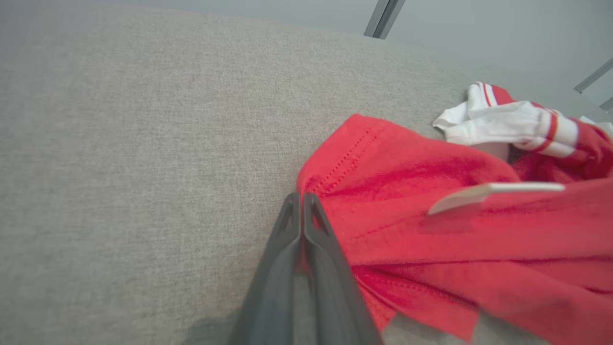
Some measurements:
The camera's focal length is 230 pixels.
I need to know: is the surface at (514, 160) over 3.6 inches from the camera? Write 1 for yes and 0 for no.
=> 1
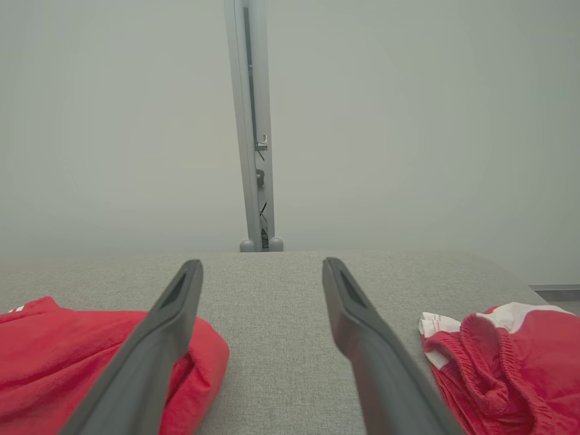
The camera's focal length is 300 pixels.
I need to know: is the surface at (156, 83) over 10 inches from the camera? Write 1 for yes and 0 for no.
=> 1
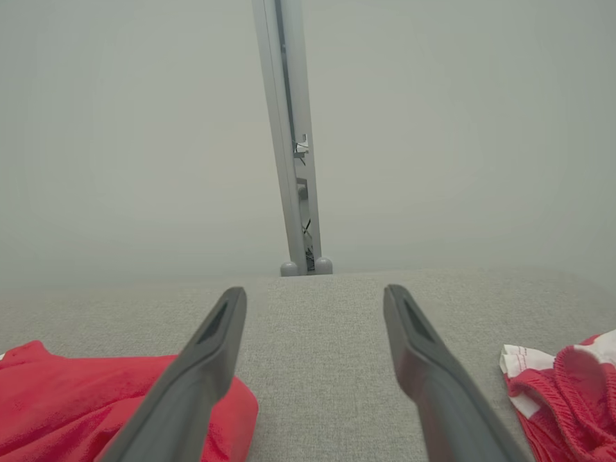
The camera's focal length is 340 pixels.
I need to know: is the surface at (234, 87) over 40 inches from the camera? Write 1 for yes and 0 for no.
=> 0
